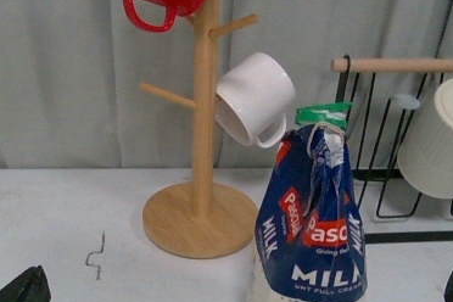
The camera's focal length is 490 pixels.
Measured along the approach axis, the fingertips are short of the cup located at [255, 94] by 34.6 centimetres.
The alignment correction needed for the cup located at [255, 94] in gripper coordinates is 4.8 centimetres right and 9.5 centimetres down.
